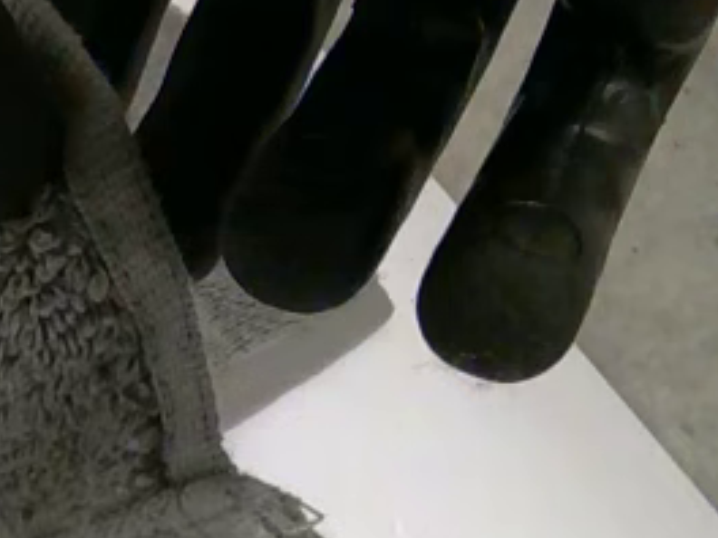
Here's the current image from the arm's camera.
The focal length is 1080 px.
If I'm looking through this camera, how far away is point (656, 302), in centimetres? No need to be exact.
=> 68
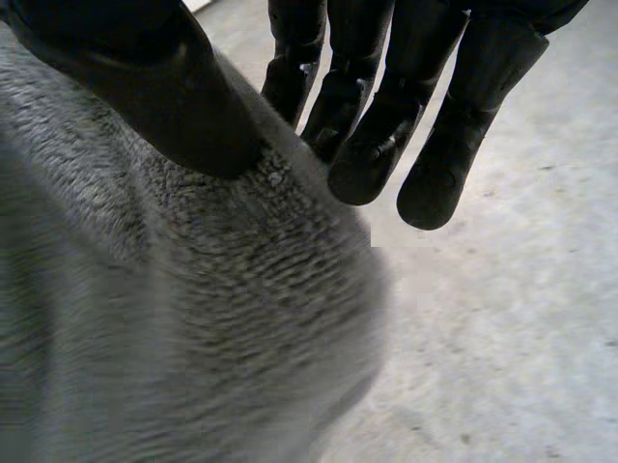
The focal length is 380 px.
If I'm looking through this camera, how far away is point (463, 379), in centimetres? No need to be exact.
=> 52
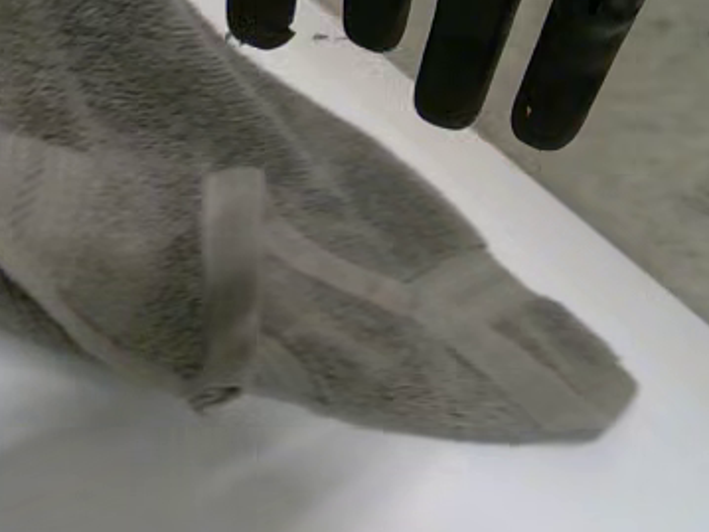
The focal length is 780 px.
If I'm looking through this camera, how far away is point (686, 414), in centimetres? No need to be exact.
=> 44
